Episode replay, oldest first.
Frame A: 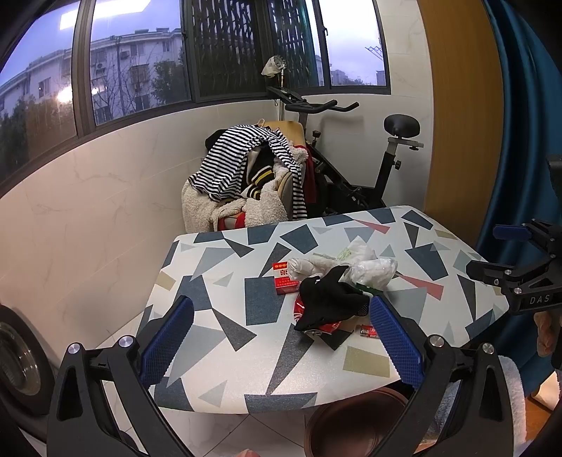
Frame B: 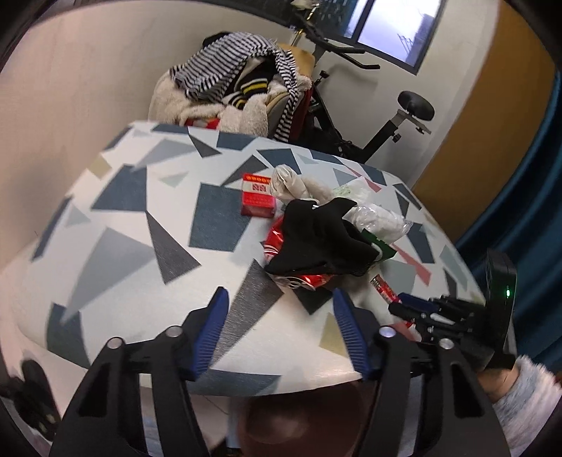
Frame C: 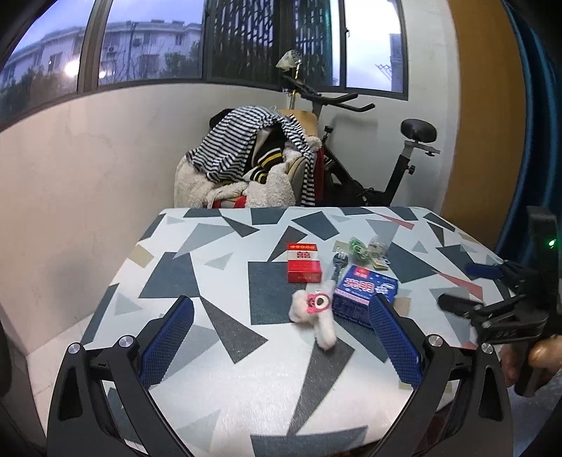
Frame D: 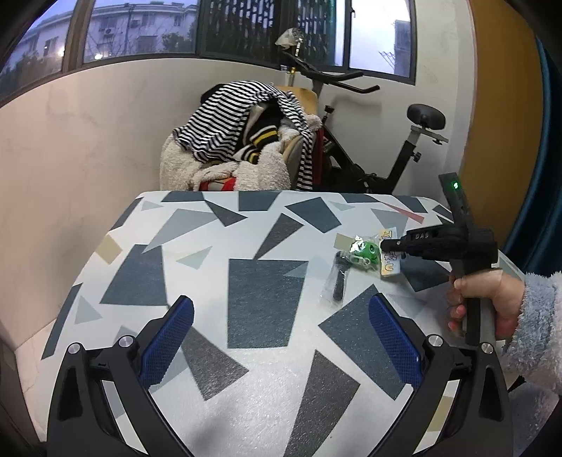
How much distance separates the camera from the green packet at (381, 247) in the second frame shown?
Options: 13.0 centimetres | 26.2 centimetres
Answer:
26.2 centimetres
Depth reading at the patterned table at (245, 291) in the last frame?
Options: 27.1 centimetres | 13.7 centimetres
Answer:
27.1 centimetres
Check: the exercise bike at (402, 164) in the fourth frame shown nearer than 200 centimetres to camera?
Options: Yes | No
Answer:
Yes
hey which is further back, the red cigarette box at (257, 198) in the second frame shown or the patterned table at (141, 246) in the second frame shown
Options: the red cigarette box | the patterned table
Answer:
the red cigarette box
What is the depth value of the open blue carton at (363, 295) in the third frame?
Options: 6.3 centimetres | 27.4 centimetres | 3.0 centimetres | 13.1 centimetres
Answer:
27.4 centimetres
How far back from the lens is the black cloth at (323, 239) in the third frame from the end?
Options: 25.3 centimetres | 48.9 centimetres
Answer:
25.3 centimetres
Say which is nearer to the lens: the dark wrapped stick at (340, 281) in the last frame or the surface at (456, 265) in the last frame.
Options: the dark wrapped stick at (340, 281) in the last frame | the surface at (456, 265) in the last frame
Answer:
the surface at (456, 265) in the last frame
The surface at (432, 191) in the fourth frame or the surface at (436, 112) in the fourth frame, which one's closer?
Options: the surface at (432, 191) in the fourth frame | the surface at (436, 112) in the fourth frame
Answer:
the surface at (436, 112) in the fourth frame
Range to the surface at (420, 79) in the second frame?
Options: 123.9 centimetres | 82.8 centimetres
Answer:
82.8 centimetres
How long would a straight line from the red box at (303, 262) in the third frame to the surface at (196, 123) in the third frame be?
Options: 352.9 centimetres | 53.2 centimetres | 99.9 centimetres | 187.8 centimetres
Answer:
99.9 centimetres
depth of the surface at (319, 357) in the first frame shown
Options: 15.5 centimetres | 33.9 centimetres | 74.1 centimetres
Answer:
33.9 centimetres
